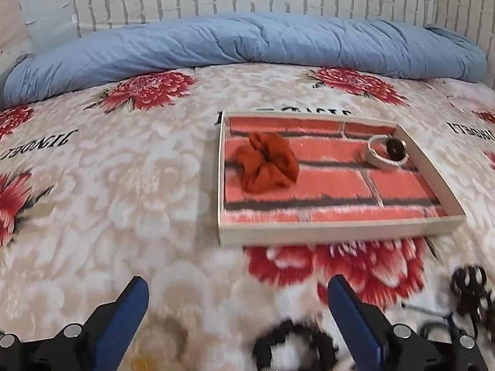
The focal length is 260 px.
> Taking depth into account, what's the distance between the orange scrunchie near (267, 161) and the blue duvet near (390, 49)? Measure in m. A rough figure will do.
Straight line: 0.76 m.
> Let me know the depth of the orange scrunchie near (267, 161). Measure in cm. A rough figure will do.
That's 30 cm.
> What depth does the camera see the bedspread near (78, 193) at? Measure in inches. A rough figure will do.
Depth: 13 in.
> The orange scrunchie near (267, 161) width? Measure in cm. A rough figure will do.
6 cm or so.
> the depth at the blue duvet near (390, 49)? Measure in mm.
Depth: 628 mm.
